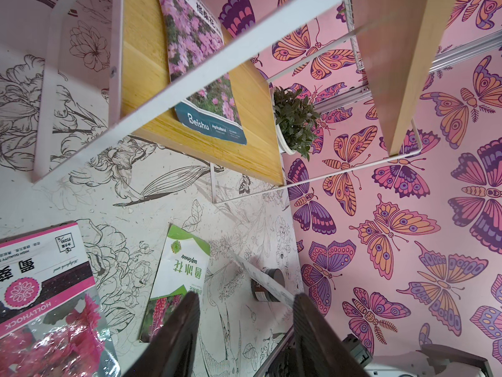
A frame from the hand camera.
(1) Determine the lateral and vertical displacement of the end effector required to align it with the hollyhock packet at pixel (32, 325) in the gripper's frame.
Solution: left: 196 mm, down: 106 mm
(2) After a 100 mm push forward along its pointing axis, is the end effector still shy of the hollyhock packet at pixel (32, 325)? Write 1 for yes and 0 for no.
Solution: 0
